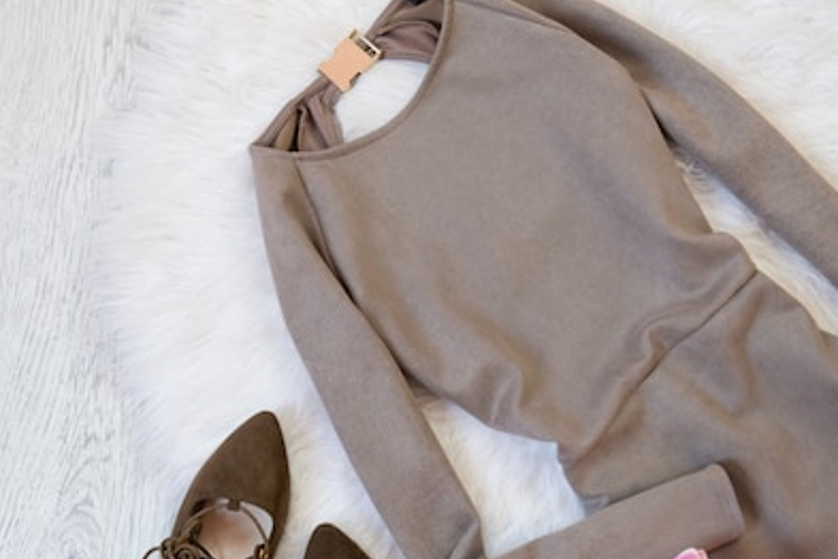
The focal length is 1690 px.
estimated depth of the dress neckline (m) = 1.29
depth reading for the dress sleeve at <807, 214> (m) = 1.24
